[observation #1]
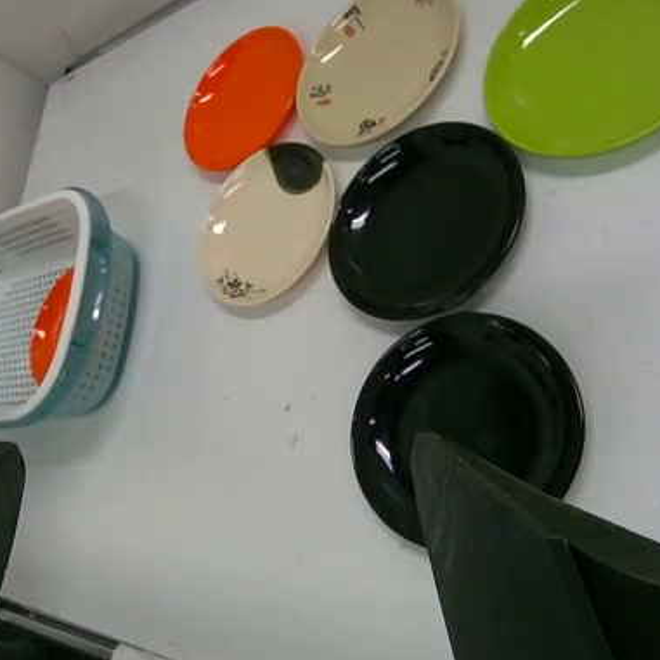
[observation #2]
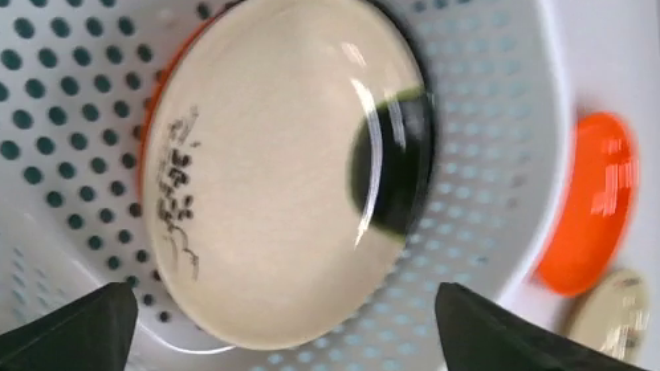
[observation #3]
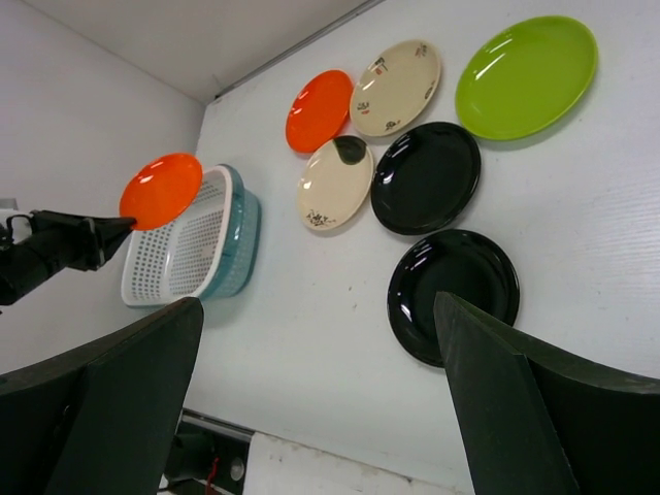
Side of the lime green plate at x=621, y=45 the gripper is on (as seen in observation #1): left
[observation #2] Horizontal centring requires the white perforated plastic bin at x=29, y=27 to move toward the right.
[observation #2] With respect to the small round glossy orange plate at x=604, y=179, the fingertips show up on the left side of the frame.
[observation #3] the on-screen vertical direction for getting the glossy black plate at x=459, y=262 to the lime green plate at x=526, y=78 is up
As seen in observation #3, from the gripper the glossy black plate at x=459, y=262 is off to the right.
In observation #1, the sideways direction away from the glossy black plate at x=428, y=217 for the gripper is left.
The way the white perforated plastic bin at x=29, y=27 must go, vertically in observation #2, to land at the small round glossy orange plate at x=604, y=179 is down.
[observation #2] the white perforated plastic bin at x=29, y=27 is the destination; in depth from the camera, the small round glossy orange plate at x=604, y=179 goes closer
